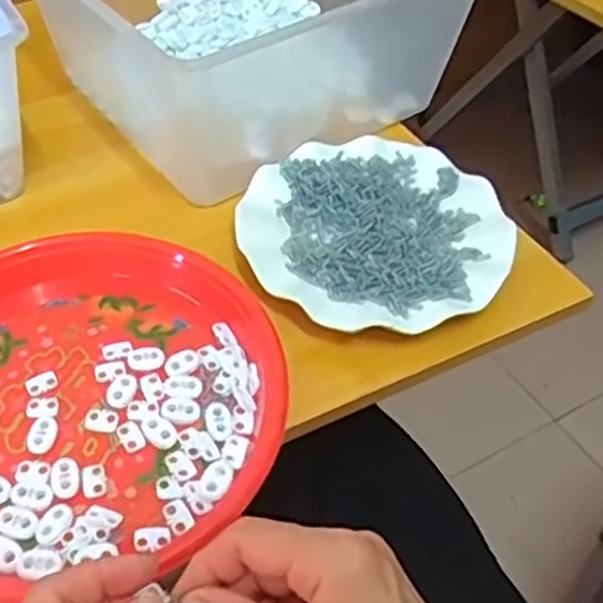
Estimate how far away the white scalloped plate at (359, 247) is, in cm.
53.9
